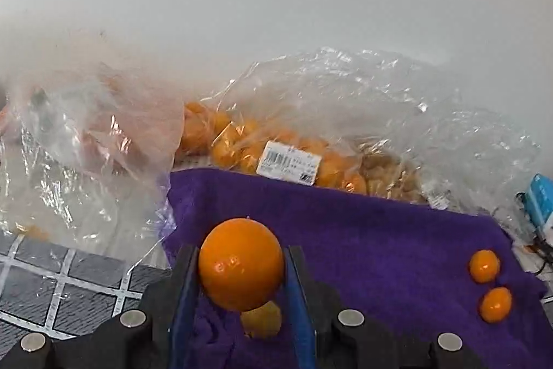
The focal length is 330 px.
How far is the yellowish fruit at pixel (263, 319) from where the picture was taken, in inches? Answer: 7.3 in
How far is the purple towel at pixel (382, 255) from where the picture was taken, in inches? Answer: 10.7 in
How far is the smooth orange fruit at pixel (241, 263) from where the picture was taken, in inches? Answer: 4.0 in
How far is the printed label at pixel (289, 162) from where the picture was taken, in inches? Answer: 12.9 in
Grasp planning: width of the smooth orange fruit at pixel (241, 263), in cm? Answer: 2.8 cm
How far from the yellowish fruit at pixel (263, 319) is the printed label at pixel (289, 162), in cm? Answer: 17.5 cm
